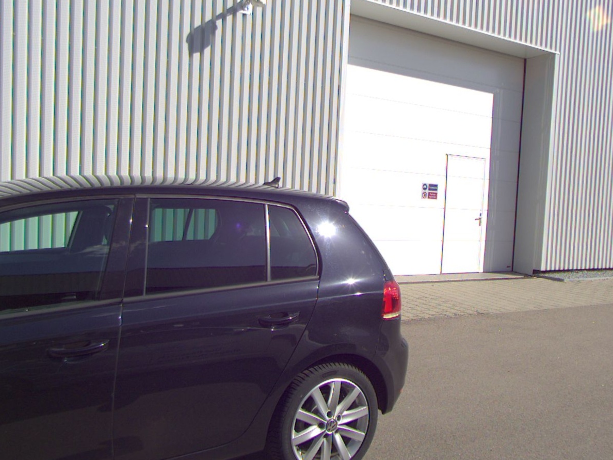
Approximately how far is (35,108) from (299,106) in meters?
3.63

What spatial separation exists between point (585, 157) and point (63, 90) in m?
10.4

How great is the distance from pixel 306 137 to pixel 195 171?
5.96 ft

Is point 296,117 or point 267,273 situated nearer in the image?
point 267,273

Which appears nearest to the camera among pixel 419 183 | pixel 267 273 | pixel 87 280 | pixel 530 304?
pixel 267 273

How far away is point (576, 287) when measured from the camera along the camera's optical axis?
360 inches

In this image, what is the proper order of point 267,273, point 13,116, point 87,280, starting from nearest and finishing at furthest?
point 267,273
point 87,280
point 13,116

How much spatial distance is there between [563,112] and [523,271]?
3.26m

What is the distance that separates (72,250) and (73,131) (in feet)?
10.7

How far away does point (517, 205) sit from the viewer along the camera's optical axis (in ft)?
36.3

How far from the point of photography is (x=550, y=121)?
10569mm

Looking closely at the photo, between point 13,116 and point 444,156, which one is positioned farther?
point 444,156

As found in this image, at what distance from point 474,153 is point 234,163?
560 cm

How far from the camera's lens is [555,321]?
6618 millimetres

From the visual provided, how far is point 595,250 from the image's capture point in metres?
11.7

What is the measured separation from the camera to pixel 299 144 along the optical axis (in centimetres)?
767

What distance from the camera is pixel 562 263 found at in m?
11.1

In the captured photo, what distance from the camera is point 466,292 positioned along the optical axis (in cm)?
804

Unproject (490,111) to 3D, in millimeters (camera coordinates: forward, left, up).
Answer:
(10611, -3761, 2334)

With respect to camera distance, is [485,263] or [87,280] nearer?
[87,280]

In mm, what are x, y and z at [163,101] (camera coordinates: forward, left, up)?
(6557, 1874, 1621)

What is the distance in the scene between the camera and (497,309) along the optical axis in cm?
706

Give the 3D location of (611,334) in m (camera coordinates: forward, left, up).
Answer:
(6.18, -3.58, -1.18)
